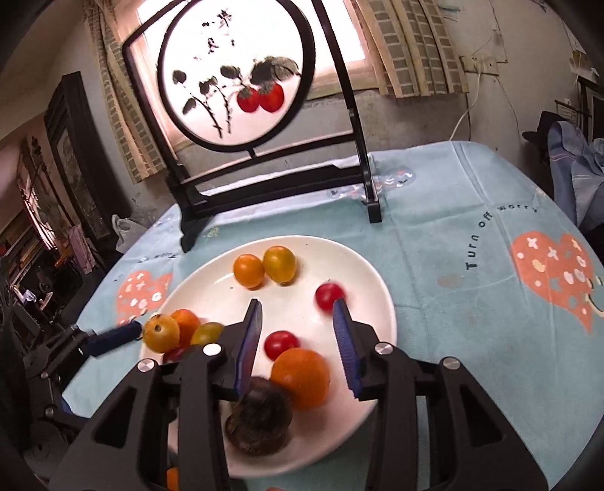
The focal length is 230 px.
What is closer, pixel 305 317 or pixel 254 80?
pixel 305 317

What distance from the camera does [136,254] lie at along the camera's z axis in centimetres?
45.1

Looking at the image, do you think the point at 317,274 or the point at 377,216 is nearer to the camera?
the point at 317,274

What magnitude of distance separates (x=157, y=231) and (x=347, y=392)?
1.899 feet

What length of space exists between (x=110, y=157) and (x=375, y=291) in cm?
173.1

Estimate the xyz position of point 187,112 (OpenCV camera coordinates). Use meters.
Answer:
(-0.197, -0.237, 0.325)

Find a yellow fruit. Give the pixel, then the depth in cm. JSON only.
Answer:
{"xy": [161, 331], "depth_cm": 16.8}

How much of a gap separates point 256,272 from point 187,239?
228mm

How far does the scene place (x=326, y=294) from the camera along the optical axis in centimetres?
19.5

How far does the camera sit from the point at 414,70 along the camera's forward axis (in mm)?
497

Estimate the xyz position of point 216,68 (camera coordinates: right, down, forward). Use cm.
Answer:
(-12.4, -26.9, 25.7)

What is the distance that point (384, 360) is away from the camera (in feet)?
0.23

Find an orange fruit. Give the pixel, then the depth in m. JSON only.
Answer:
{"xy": [302, 378], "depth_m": 0.125}

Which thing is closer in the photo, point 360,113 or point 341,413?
point 341,413

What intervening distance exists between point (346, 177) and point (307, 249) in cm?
15.2

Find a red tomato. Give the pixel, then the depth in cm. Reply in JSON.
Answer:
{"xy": [280, 343], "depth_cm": 16.6}

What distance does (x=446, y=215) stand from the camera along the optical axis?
24.8cm

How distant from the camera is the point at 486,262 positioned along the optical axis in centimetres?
17.4

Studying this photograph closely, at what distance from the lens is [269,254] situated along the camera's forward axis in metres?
0.25

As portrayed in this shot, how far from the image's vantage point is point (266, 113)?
0.29 meters
